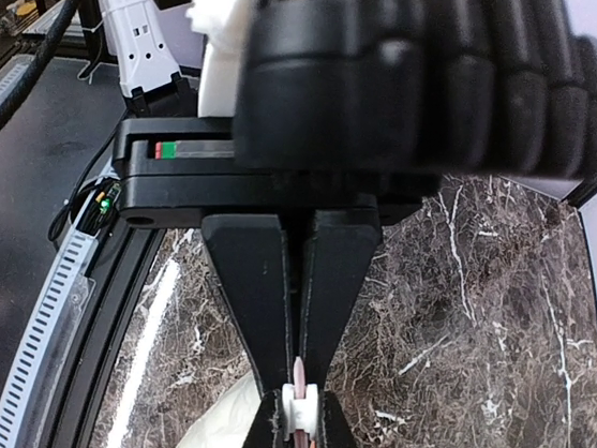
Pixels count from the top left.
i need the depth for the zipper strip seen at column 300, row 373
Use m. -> 0.094 m.
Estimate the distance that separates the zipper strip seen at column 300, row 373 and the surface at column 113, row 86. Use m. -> 0.636 m.
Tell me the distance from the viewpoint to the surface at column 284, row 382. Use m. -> 0.097 m.
